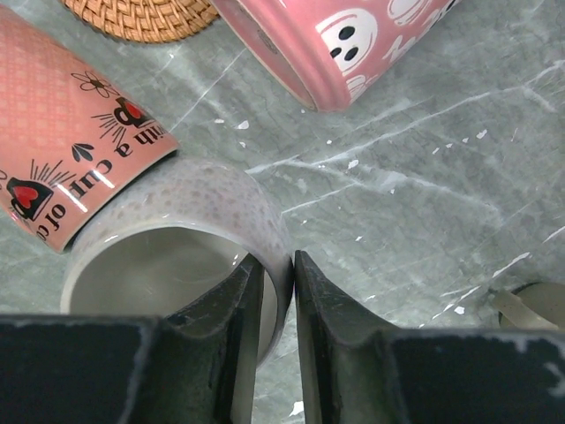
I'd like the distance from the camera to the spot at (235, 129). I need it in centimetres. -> It's 18.7 cm away.
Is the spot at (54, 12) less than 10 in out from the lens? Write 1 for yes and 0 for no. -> 1
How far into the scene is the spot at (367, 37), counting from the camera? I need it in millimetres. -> Around 106 mm.
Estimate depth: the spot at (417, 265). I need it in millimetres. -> About 235 mm from the camera.
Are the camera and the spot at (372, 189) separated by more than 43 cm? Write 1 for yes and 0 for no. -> 0
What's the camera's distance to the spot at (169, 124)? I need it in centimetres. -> Looks like 18.2 cm.
